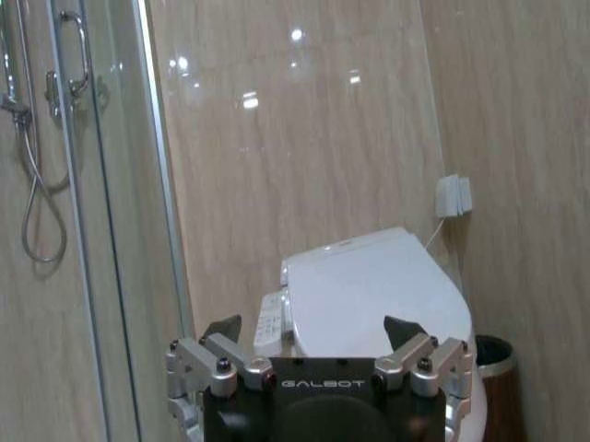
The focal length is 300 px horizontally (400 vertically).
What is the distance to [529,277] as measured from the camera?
869 millimetres

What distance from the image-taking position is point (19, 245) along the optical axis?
1122mm

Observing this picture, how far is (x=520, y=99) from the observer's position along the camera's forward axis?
822 mm

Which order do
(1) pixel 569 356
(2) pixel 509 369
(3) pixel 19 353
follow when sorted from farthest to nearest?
(3) pixel 19 353
(2) pixel 509 369
(1) pixel 569 356

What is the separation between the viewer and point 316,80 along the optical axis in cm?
121.7

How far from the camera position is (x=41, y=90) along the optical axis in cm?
115.1

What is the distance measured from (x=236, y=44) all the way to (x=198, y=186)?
45.7 cm

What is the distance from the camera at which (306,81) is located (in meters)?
1.215

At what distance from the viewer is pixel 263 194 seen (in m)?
1.189

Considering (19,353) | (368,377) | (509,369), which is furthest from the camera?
(19,353)

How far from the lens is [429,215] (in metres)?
1.221

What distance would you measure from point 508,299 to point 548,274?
0.176 meters

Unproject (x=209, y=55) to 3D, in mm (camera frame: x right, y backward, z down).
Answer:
(-355, -1195, -509)

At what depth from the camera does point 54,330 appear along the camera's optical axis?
3.661 ft

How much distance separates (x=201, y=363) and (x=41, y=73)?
1.476m

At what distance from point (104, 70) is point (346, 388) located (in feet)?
4.564

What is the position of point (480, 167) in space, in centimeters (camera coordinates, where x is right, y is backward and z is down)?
(62.0, -100.6, -14.6)

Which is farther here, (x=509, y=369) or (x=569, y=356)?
(x=509, y=369)

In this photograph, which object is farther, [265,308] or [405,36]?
[405,36]

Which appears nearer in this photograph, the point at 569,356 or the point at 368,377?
the point at 368,377

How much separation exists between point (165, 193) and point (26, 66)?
25.59 inches

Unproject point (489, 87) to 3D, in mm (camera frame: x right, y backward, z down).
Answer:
(595, -923, -321)

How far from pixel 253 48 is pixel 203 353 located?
1220 mm
